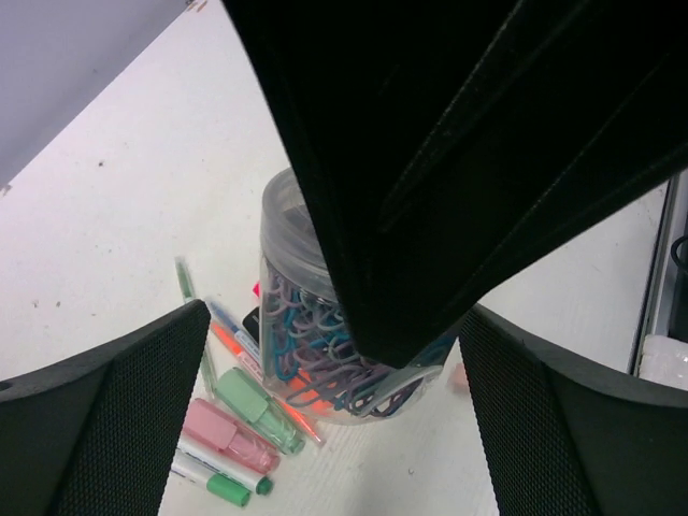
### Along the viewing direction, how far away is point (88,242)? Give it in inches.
Close to 17.8 inches.

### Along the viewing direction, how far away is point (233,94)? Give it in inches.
Close to 21.2 inches.

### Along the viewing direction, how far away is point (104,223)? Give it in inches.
Close to 18.2 inches.

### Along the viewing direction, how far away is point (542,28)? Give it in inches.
Close to 1.8 inches.

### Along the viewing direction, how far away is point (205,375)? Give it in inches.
Close to 13.8 inches.

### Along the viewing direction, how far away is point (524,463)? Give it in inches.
Close to 3.7 inches.

